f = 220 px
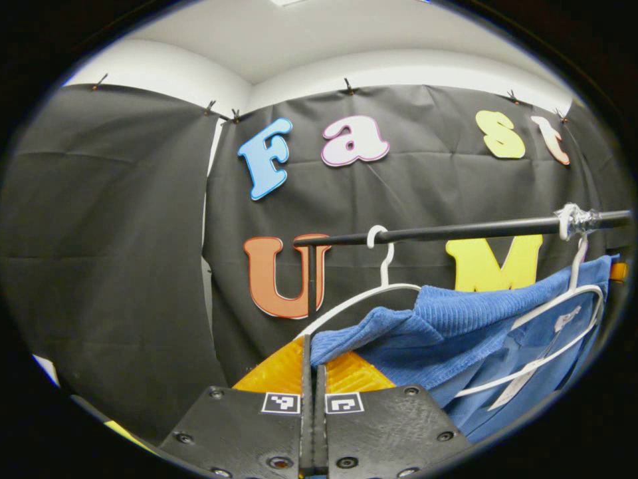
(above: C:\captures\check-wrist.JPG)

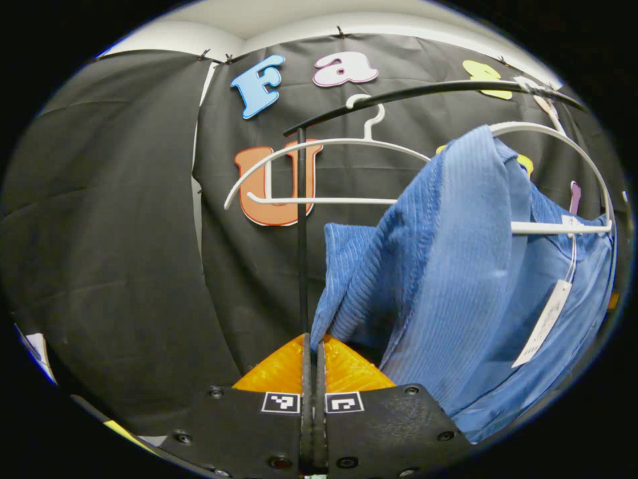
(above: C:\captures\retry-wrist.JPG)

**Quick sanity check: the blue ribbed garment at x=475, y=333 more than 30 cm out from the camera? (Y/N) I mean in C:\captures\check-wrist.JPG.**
N

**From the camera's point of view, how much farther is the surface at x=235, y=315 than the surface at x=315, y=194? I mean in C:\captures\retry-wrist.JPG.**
Around 20.1 cm, I think.

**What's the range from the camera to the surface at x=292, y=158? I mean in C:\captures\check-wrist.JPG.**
Maybe 65.0 cm.

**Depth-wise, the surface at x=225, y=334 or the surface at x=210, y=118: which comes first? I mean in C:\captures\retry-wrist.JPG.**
It looks like the surface at x=210, y=118 is nearer.

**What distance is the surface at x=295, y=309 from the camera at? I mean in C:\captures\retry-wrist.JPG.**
Roughly 69.2 cm.

